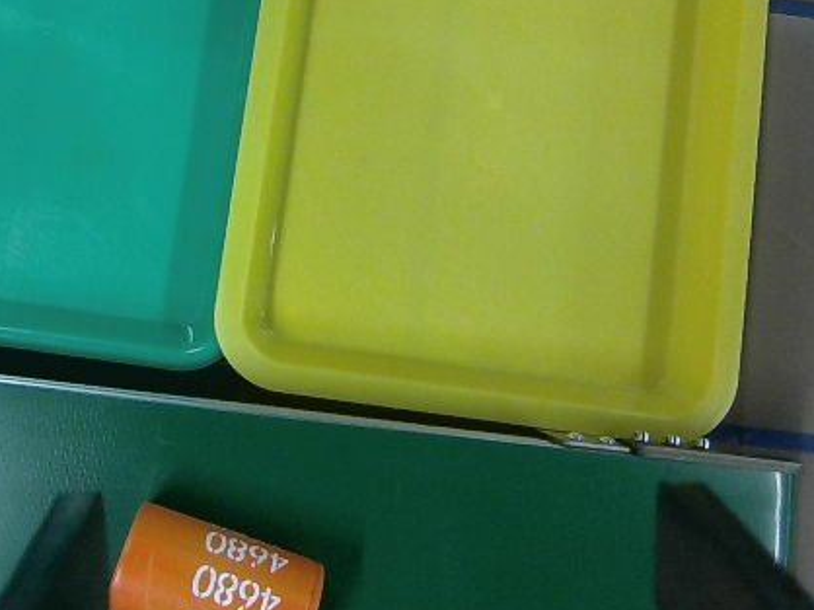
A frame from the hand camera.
Centering the claw on the yellow tray @ 501,143 means moving it 9.1 cm right and 4.2 cm up.
Looking down the gripper's axis, the fingertips are behind the yellow tray @ 501,143 by 33.2 cm.
